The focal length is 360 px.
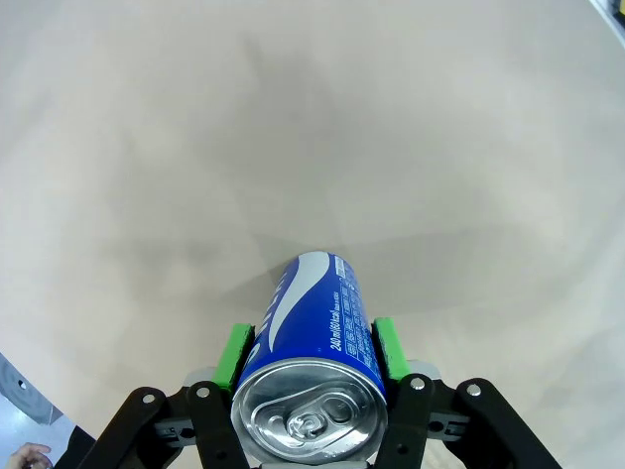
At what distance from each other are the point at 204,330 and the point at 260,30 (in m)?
0.203

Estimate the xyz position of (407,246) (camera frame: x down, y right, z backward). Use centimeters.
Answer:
(0.8, 6.1, -22.7)

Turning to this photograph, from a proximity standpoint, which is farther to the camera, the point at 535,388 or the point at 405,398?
the point at 535,388

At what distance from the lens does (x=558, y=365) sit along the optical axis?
0.250 metres

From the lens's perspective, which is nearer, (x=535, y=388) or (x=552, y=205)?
(x=552, y=205)

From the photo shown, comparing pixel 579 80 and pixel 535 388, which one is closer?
pixel 579 80

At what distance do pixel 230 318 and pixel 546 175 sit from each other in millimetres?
244

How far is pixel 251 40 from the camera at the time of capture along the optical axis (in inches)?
7.88

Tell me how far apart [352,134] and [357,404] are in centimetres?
15.9

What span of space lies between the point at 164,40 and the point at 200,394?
213 millimetres

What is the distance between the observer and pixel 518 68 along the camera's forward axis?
0.666 feet

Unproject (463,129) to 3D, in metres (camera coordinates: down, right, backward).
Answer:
(-0.068, 0.097, -0.212)

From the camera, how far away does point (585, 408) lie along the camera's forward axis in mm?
263

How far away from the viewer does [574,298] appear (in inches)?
9.34

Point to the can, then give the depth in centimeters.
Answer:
[313, 390], 10.1 centimeters

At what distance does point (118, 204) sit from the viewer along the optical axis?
0.220 metres

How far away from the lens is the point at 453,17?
197 millimetres

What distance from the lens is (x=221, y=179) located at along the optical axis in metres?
0.217
